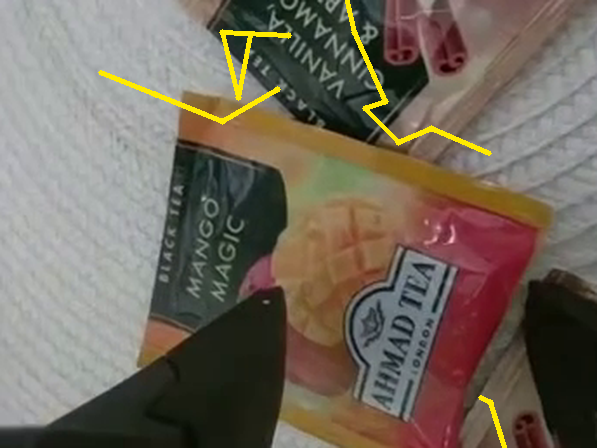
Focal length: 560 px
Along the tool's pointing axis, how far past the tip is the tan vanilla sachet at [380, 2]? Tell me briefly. 12mm along the approach axis.
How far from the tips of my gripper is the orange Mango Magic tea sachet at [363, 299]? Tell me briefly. 8mm from the fingertips.
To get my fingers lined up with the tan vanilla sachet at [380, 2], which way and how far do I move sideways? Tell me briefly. Maybe 4mm left.
